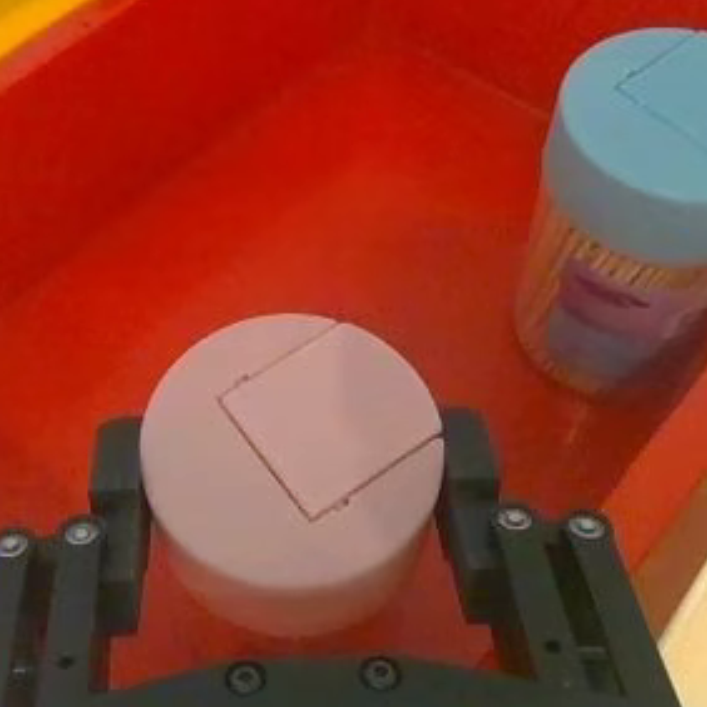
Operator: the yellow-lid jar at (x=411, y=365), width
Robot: yellow-lid jar not visible
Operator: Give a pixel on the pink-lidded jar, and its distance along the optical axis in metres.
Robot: (x=287, y=507), 0.155 m
